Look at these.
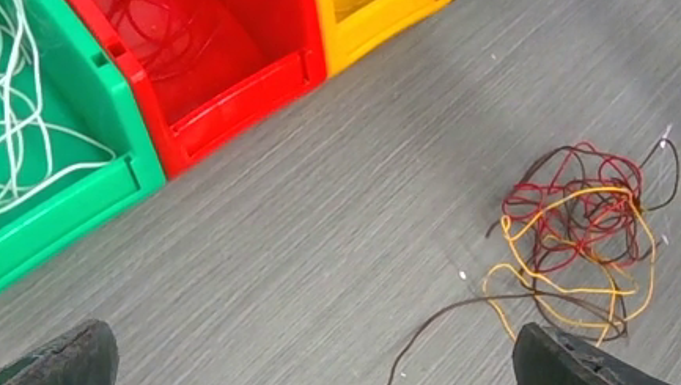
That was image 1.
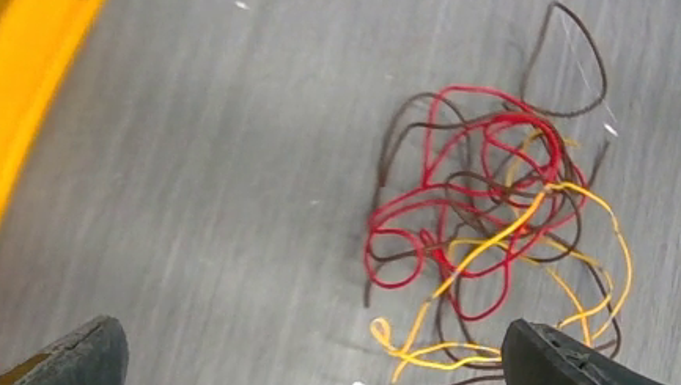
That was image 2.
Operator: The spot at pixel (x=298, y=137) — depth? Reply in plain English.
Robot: Roughly 0.302 meters.
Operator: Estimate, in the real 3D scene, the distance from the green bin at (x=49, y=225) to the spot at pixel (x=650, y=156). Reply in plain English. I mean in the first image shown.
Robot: About 0.449 meters apart.
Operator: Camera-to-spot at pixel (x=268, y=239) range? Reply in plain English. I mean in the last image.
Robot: 0.289 meters or so.
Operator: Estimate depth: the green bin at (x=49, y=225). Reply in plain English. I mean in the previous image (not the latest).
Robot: 0.334 meters, roughly.
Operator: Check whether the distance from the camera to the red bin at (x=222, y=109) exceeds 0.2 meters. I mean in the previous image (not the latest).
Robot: Yep
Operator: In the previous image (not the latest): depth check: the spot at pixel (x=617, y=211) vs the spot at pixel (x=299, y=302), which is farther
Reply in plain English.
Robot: My answer is the spot at pixel (x=617, y=211).
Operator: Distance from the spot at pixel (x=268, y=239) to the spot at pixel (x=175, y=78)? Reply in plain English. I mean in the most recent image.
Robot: Just about 0.078 meters.
